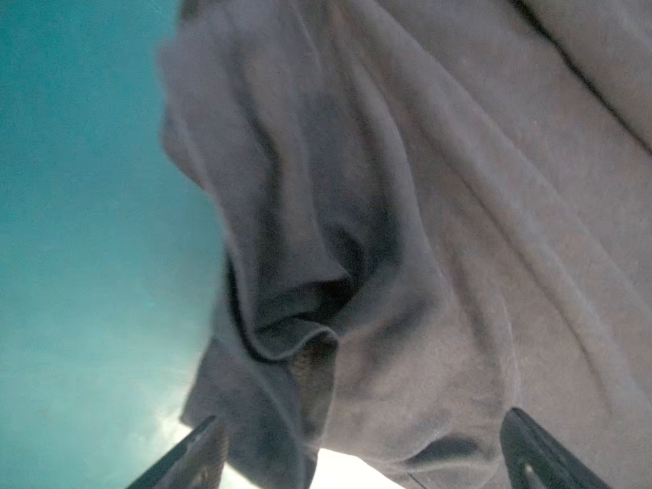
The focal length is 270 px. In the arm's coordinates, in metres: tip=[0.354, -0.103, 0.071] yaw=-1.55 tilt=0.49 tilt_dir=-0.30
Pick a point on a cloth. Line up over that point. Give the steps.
Cloth: at (476, 174)
Going straight down, the gripper lands at: (340, 352)
Gap right in the picture ≈ 0.074 m
Gap up in the picture ≈ 0.091 m
Picture right, in the arm's axes = (cos(yaw), sin(yaw)) = (cos(-1.55), sin(-1.55)) = (0.021, -1.000)
Picture up, in the arm's axes = (-sin(yaw), cos(yaw)) = (1.000, 0.021)
Move = gap right × picture right + gap up × picture up = 0.074 × (0.021, -1.000) + 0.091 × (1.000, 0.021) = (0.093, -0.072) m
Goal = tip + move = (0.354, -0.103) + (0.093, -0.072) = (0.447, -0.175) m
Length of the move = √(0.093² + (-0.072)²) = 0.118 m
Lined up to begin with (within 0.02 m)? 0.118 ≥ 0.02, so no
